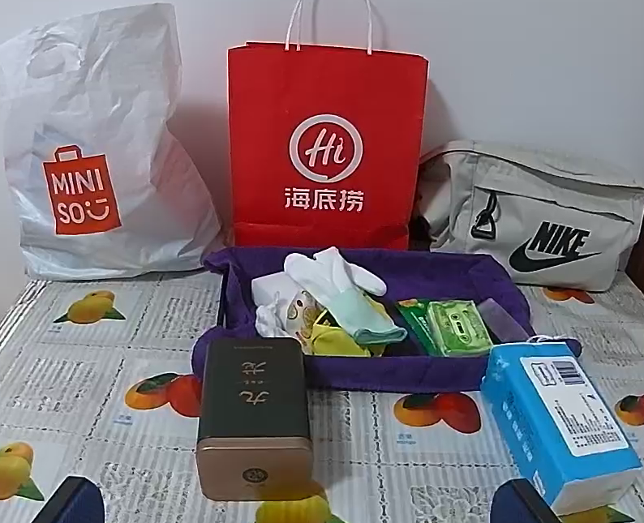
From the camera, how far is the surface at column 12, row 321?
Depth: 50.3 cm.

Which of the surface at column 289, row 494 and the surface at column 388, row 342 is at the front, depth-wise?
I'd say the surface at column 289, row 494.

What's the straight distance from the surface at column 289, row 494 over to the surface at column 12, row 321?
Around 39.4 cm.

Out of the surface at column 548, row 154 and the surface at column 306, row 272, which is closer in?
The surface at column 306, row 272 is nearer.

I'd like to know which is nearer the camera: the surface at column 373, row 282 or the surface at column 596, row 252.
Pretty sure it's the surface at column 373, row 282.

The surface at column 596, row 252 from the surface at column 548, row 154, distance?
Around 15.8 cm.

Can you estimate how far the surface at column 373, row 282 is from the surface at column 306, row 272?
That's roughly 7.0 cm.

